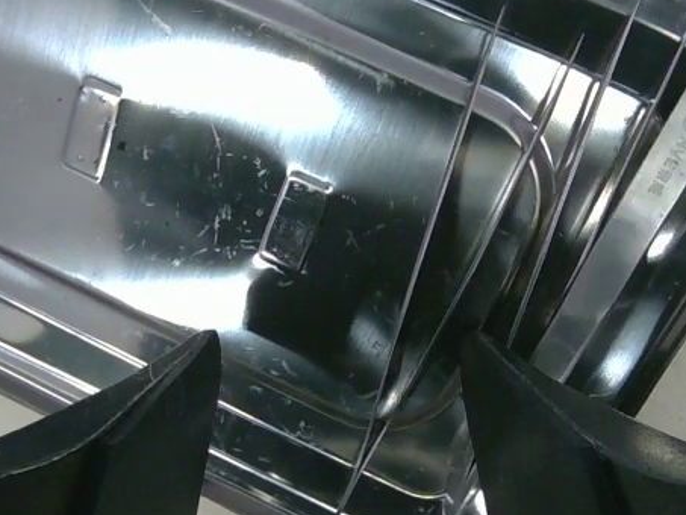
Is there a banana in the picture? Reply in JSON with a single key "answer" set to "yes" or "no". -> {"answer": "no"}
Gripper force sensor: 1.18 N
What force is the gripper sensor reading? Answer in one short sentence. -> The gripper force sensor reads 1.18 N.
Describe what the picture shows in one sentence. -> Two dark gripper fingers reach over a shiny, scratched metal tray with several thin silver metal instruments lying towards its right side.
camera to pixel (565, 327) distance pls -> 5.6 inches
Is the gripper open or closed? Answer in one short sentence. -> The gripper is open.
